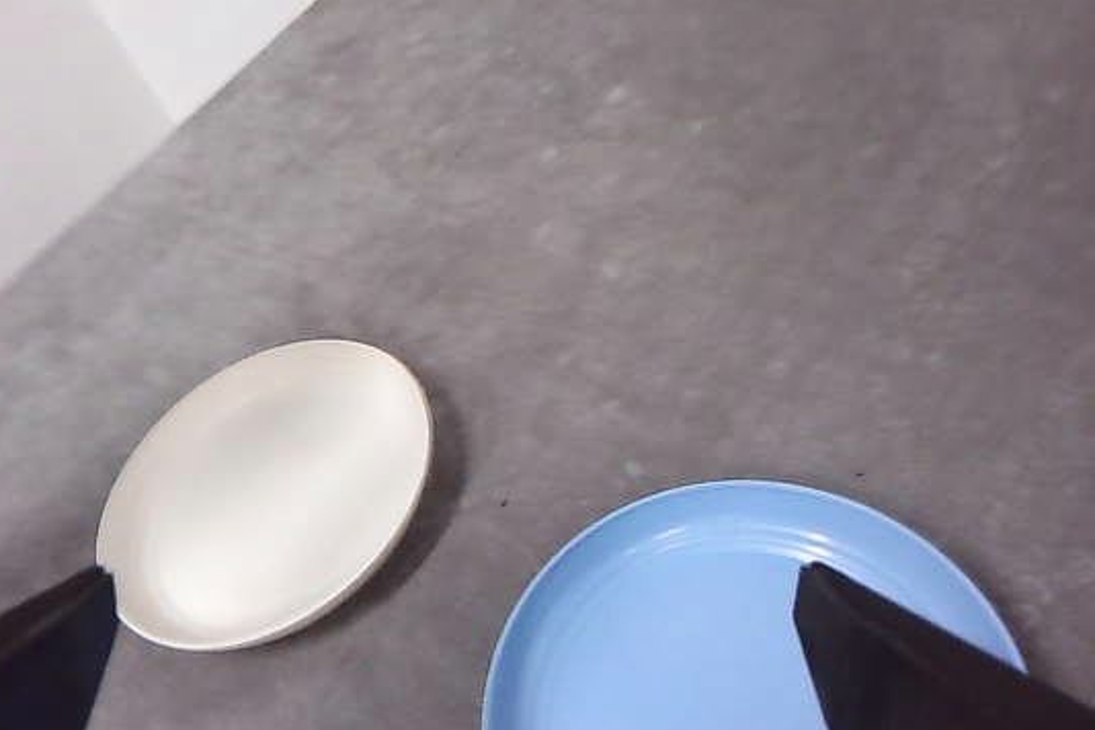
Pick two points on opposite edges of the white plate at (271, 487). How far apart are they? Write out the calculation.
Actual size ~ 19.9 cm
Edges: (133, 630), (401, 362)
Size in pixels = sqrt((401 - 133)**2 + (630 - 362)**2) = 379 px
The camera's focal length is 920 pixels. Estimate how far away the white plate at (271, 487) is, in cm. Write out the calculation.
Distance from the camera = focal length * actual size / size in pixels = 920 * 19.9 / 379 = 48.3 cm
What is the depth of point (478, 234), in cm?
61.4
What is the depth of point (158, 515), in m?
0.536
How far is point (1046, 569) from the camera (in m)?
0.363
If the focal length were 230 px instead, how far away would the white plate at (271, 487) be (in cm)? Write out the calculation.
Distance from the camera = focal length * actual size / size in pixels = 230 * 19.9 / 379 = 12.1 cm
